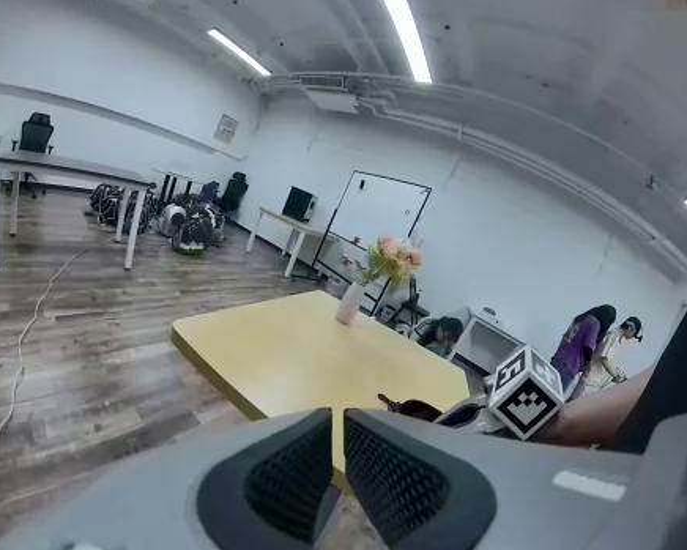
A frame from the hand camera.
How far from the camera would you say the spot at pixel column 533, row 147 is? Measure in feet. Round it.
9 ft
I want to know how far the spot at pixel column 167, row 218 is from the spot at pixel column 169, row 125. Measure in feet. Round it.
8 ft
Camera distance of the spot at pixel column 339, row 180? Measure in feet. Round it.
13 ft
